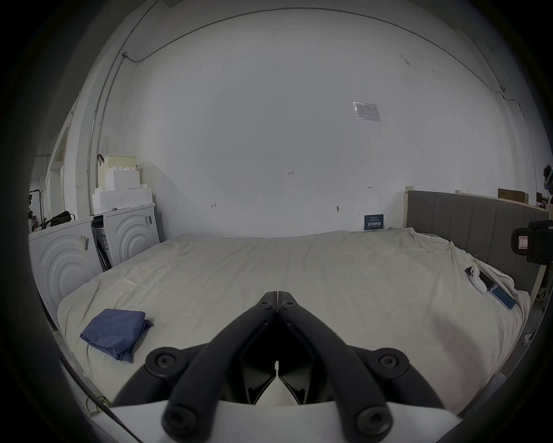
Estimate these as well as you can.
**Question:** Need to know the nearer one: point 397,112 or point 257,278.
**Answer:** Point 257,278 is nearer.

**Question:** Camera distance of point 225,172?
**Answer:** It's 47.5 inches away.

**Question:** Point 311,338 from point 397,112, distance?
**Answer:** Estimated: 65.8 inches.

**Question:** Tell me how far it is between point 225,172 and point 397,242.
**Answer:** 50.4 inches or so.

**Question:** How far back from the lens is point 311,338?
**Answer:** Maybe 2.4 inches.

